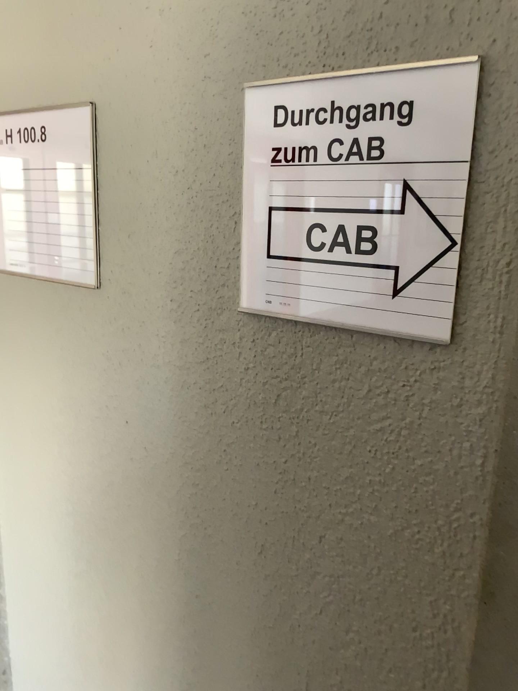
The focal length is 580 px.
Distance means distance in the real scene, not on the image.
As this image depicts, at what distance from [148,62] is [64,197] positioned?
202mm

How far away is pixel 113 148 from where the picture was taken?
2.17 feet

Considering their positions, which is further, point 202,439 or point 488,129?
point 202,439

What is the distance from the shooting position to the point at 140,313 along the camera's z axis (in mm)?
675

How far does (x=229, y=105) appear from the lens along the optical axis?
56 centimetres

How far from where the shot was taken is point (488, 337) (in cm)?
45

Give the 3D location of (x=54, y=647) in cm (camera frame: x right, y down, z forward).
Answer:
(-32, 49, 91)

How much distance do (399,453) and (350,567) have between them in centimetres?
13

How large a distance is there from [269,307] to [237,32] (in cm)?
26

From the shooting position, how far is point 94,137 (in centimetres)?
68

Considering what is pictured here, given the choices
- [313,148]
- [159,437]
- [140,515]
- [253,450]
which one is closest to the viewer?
[313,148]

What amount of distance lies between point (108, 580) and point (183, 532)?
0.19 m

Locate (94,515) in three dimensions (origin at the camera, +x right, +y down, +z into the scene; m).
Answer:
(-0.22, 0.24, 0.79)

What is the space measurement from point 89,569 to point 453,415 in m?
0.59

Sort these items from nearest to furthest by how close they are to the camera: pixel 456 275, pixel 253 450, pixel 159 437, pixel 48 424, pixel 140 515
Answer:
1. pixel 456 275
2. pixel 253 450
3. pixel 159 437
4. pixel 140 515
5. pixel 48 424

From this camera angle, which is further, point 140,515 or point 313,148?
point 140,515

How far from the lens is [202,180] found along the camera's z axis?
595 millimetres

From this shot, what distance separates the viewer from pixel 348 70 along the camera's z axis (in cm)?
48

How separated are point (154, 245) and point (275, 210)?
17cm

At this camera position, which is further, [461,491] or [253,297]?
[253,297]

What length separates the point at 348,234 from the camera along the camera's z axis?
0.50 metres

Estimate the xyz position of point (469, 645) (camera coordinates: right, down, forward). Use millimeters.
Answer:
(177, 257, 483)

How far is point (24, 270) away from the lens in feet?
2.61
